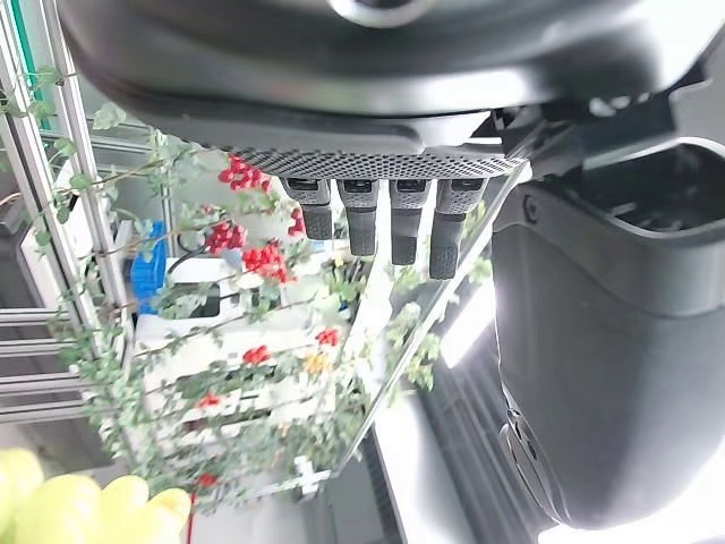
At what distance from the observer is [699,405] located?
64 mm

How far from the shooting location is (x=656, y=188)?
61 millimetres

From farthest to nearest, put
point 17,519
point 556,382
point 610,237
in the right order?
point 17,519
point 556,382
point 610,237

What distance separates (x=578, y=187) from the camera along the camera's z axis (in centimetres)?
6.2

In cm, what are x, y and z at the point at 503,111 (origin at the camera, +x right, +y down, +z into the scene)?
(2.3, -3.2, 6.4)

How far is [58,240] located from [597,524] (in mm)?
835

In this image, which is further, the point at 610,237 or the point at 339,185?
the point at 339,185

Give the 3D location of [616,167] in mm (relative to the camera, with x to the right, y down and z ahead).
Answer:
(41, -20, 60)

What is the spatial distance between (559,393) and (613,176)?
48mm

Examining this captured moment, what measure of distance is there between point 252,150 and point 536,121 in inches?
2.16

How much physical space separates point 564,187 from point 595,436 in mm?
53

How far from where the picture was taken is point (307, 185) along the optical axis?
0.447 ft

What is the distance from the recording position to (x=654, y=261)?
0.053 meters

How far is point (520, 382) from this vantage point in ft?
0.302

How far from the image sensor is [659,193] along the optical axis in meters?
0.061

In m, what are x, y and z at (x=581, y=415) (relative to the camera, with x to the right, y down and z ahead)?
(0.044, 0.029, 0.076)

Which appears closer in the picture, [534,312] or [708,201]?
[708,201]

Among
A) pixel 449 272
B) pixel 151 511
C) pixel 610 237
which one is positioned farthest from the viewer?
pixel 449 272

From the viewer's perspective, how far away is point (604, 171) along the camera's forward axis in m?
0.061

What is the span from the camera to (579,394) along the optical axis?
0.074 meters

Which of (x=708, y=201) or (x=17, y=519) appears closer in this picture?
(x=708, y=201)

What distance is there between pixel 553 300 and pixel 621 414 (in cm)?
2.5

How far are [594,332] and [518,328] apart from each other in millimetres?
21
